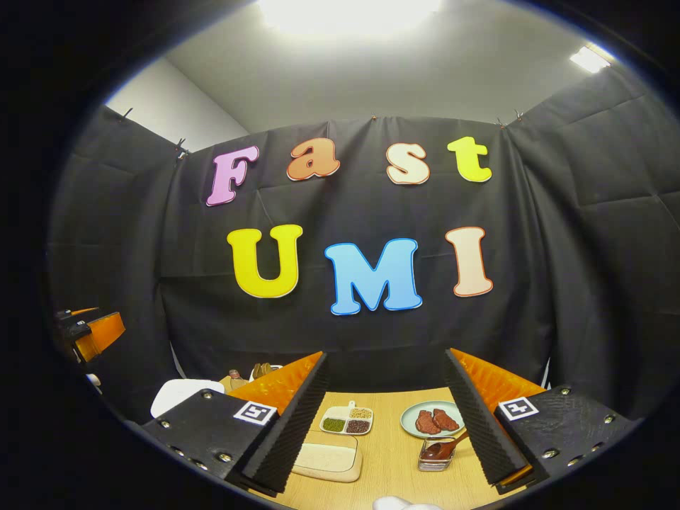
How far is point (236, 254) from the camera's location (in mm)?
878

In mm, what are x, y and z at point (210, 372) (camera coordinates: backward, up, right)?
(-846, -629, -681)

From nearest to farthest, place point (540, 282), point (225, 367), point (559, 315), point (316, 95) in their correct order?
point (559, 315), point (540, 282), point (225, 367), point (316, 95)

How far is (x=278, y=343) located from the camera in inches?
32.52

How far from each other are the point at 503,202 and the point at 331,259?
2.612 feet

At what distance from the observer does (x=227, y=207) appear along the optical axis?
3.009ft

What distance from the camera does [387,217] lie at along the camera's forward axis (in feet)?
2.793

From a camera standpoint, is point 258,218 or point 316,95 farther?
point 316,95

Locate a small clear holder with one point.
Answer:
(438, 457)

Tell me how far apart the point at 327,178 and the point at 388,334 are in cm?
73.8

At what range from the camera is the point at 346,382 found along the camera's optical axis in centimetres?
78.8

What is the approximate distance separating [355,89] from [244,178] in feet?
4.366

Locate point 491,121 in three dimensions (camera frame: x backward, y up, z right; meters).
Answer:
(-0.973, 1.001, 0.907)

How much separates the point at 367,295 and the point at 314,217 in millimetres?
391

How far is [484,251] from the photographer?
2.548ft

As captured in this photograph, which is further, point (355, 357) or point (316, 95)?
point (316, 95)

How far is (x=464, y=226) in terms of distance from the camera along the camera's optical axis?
0.811 metres

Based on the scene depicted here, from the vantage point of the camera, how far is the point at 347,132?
925 mm
